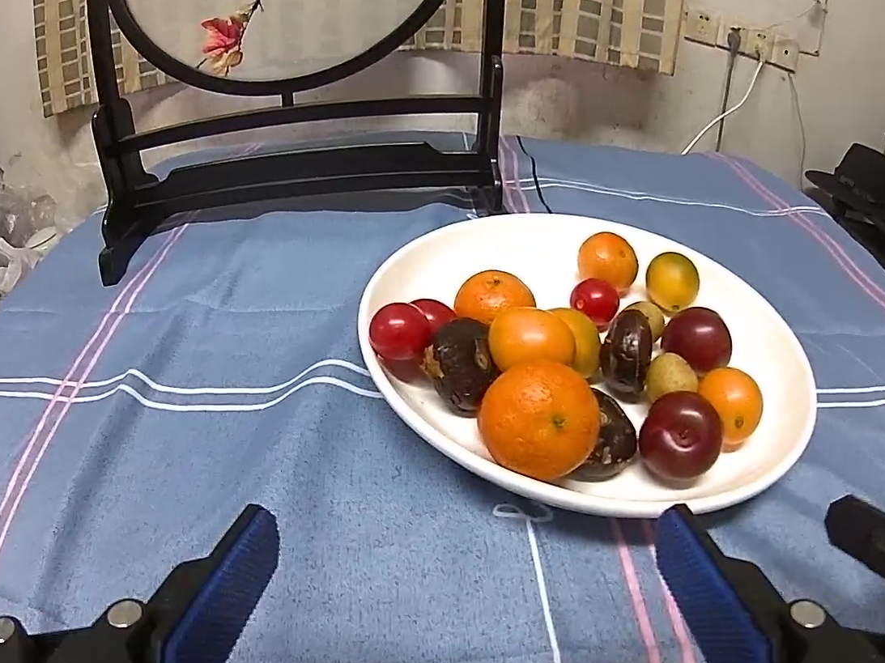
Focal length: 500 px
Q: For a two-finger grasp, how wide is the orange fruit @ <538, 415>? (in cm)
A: The orange fruit @ <538, 415>: about 4.4cm.
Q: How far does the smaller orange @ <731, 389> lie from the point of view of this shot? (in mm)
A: About 209mm.
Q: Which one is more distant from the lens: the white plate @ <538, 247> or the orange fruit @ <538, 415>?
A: The white plate.
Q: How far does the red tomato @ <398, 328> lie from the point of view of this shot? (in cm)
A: Roughly 23.1cm.
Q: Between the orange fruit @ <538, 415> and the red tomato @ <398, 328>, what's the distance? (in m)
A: Close to 0.092m.
